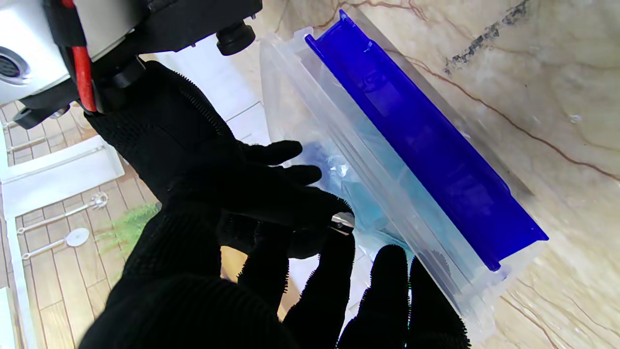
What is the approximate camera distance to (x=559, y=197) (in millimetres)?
122

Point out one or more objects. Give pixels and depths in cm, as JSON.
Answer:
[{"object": "plastic crate", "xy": [426, 160], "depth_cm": 12.7}]

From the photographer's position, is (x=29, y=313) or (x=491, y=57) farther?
(x=29, y=313)

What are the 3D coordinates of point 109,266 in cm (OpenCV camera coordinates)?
(-28.5, 12.2, 38.5)

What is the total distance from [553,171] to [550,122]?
2.4cm

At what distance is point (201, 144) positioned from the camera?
0.126 metres

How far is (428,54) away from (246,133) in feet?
1.342

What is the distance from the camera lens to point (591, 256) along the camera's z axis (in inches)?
4.78

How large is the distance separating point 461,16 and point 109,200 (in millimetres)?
521

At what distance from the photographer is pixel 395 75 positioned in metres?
0.144

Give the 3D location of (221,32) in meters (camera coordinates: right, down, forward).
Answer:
(-0.034, -0.063, 0.110)

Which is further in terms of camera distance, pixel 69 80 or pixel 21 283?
pixel 21 283

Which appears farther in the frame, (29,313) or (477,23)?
(29,313)

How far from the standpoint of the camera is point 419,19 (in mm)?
139

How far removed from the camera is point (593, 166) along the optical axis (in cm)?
10.4

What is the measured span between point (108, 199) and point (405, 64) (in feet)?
1.604

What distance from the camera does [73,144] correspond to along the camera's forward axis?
1.601ft

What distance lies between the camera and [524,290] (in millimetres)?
167
